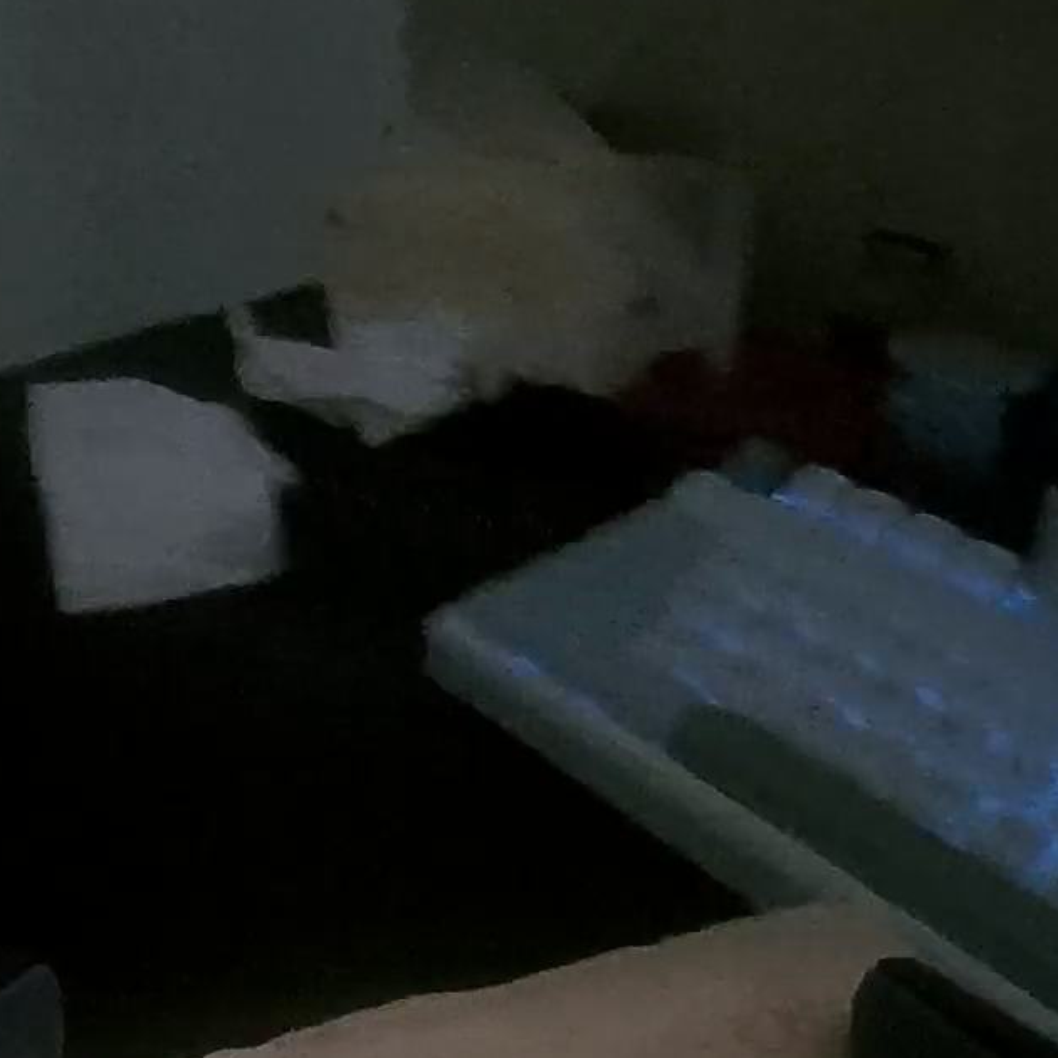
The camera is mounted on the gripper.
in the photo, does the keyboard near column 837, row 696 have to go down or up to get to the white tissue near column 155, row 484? up
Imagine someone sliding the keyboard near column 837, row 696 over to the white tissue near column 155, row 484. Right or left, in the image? left
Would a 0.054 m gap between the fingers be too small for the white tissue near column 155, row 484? yes
